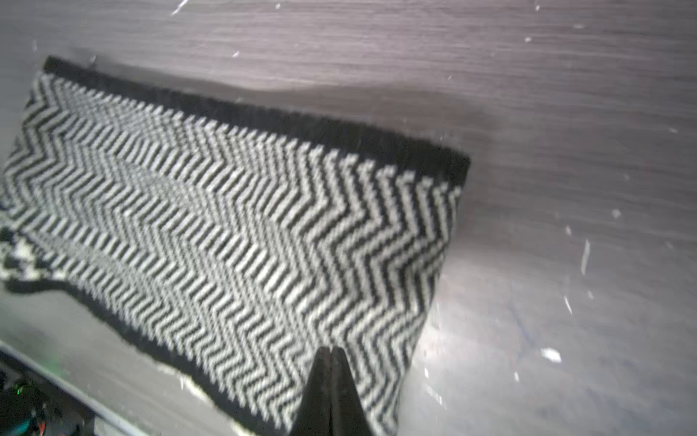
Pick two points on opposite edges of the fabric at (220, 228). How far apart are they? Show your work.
Actual size ≈ 20.0 cm
Endpoints: (184, 372), (252, 106)
Size in the image = √((252 − 184)² + (372 − 106)²) = 275 px
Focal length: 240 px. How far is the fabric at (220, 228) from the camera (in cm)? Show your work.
Depth = focal length × actual size / size in the image = 240 × 20.0 / 275 = 17.5 cm
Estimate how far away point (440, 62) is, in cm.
13.7
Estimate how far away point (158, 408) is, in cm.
25.4
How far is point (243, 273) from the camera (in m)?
0.164
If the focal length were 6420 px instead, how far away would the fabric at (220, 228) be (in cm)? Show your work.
Depth = focal length × actual size / size in the image = 6420 × 20.0 / 275 = 466.9 cm
